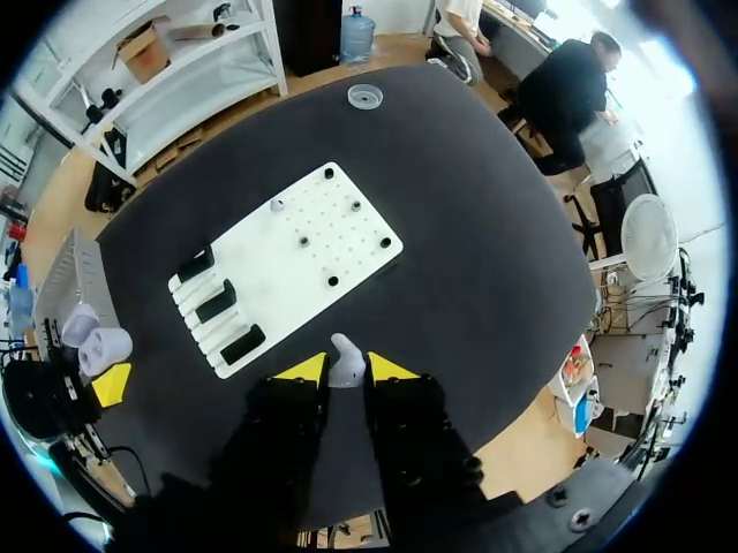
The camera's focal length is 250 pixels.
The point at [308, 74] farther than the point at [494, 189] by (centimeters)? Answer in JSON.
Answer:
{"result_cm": 88.4}
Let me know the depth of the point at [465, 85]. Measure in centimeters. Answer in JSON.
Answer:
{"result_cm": 39.0}
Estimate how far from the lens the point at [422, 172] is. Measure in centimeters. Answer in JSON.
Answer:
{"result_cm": 33.5}
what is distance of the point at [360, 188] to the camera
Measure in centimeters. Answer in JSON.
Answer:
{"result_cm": 32.3}
